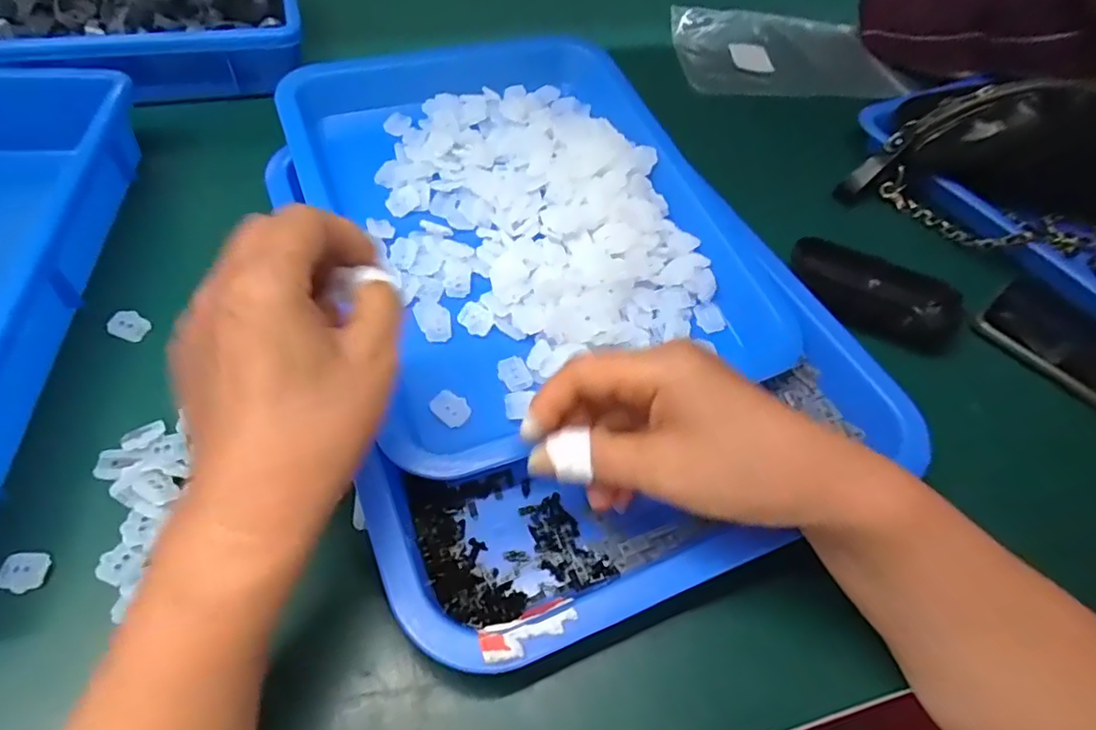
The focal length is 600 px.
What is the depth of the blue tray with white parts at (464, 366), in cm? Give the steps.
Edges: (371, 57), (501, 466)
Actual size ≈ 30.1 cm
Size in the image = √((501 − 371)² + (466 − 57)²) = 429 px
Depth = focal length × actual size / size in the image = 600 × 30.1 / 429 = 42.1 cm
